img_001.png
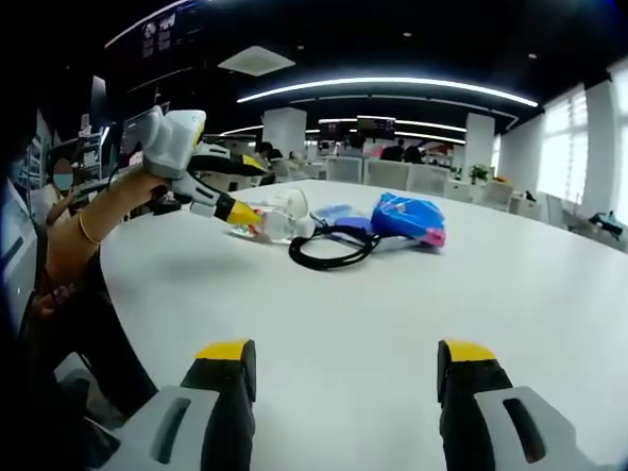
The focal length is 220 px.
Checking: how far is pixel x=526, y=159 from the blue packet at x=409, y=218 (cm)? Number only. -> 538.3
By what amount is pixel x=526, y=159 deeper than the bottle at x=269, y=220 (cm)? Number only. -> 265.6
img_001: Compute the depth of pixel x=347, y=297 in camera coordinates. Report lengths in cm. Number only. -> 23.5
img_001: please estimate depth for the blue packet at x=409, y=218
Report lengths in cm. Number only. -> 35.8
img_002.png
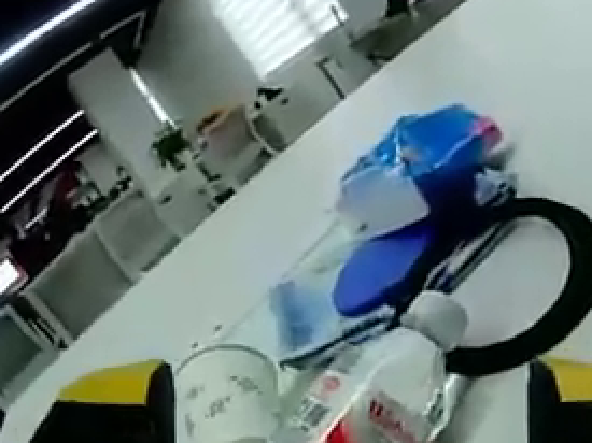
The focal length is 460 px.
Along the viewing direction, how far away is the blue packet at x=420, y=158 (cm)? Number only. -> 35.3
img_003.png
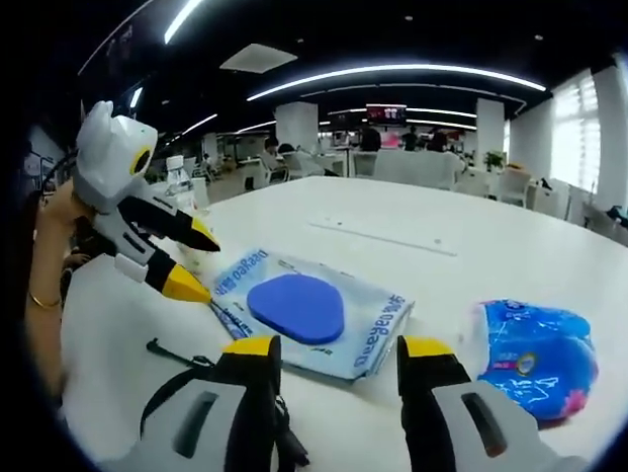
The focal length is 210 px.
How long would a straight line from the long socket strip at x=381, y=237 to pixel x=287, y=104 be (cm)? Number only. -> 595.1
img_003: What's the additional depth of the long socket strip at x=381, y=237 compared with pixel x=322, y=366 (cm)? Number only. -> 22.9
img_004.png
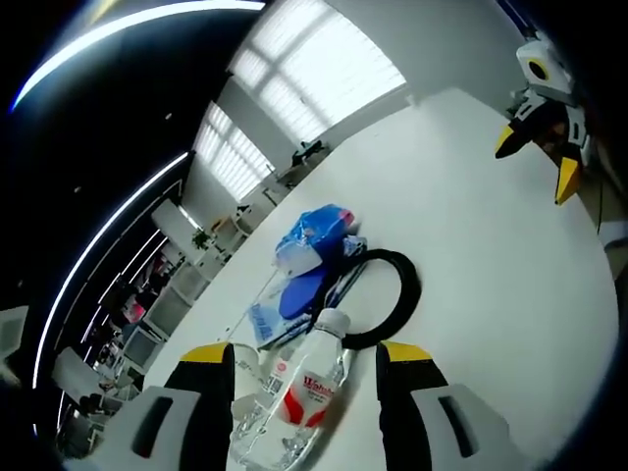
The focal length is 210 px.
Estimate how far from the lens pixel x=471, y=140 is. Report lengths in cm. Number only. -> 30.2
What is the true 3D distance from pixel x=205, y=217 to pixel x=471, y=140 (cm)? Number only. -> 651.7
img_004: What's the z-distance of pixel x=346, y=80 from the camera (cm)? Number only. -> 162.0
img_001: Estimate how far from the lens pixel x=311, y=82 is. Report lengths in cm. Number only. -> 405.4
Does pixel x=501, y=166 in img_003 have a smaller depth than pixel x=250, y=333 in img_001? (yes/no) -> no
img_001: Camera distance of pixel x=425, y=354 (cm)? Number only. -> 15.0
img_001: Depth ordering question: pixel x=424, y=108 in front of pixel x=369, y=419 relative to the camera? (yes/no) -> no
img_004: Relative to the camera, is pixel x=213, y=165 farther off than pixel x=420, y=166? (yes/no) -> yes
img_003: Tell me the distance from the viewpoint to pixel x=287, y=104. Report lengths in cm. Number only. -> 502.5
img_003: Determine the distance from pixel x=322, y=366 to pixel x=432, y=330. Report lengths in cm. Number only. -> 11.3
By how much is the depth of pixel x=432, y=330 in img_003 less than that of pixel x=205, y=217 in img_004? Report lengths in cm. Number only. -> 556.3
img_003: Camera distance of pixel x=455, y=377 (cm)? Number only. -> 5.5
